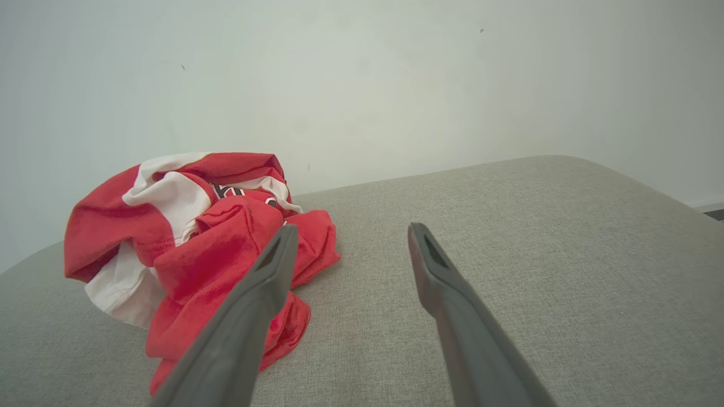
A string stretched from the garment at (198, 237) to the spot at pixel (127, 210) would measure 7 cm.
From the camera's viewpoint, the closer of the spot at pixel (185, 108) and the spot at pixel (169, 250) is the spot at pixel (169, 250).
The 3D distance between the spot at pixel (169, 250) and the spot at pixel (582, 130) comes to 75 cm.
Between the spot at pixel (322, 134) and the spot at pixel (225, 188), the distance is 36 cm.
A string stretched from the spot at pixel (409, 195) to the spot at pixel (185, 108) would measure 49 cm.
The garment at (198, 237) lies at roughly 19 cm from the camera.
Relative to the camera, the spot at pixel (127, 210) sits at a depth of 21 cm.
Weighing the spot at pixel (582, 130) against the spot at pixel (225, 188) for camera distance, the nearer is the spot at pixel (225, 188).
